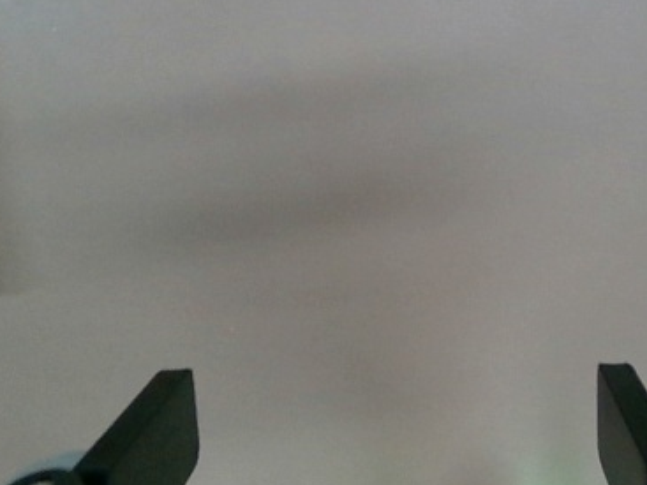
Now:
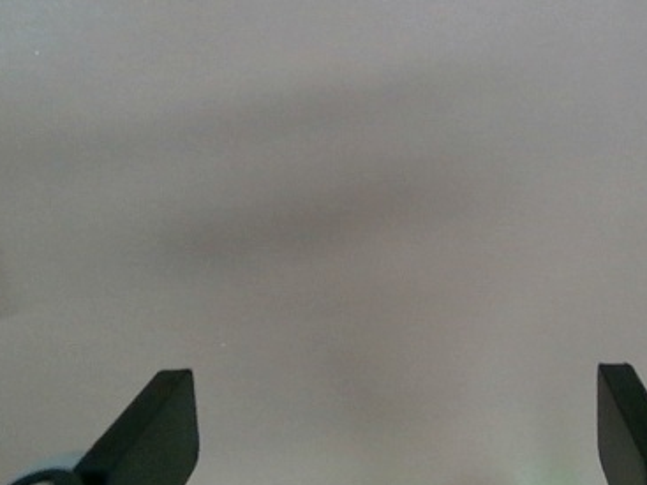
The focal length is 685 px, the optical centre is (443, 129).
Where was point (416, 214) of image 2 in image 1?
[431, 203]
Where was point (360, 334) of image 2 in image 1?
[370, 321]
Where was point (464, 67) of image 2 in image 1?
[484, 58]
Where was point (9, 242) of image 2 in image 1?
[20, 219]
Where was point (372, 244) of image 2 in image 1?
[386, 232]
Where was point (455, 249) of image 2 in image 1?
[468, 240]
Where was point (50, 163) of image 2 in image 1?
[63, 140]
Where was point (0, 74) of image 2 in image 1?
[16, 50]
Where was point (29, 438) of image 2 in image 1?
[33, 415]
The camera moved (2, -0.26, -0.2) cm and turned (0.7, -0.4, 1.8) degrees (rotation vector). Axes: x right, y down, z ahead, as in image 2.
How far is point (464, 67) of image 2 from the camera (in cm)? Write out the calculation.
Same point in image 1: (484, 58)
Lens distortion: small
Without the rotation = (484, 58) rotated by (-0.7, 0.4, -1.8) degrees = (487, 65)
Parallax in x = 487 - 464 = 23 px
Pixels from centre = 487 - 443 = 44 px
Depth = (focal length × move right - pixels from centre × move ahead) / parallax = (685 × 2 - 44 × (-0.2)) / 23 = (1370 - (-8.8)) / 23 = 1378.8 / 23 = 59.9 cm
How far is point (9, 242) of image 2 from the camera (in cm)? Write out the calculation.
Same point in image 1: (20, 219)
Lens distortion: small
Without the rotation = (20, 219) rotated by (-0.7, 0.4, -1.8) degrees = (29, 240)
Parallax in x = 29 - 9 = 20 px
Pixels from centre = 29 - 443 = -414 px
Depth = (focal length × move right - pixels from centre × move ahead) / parallax = (685 × 2 - (-414) × (-0.2)) / 20 = (1370 - 82.8) / 20 = 1287.2 / 20 = 64.4 cm
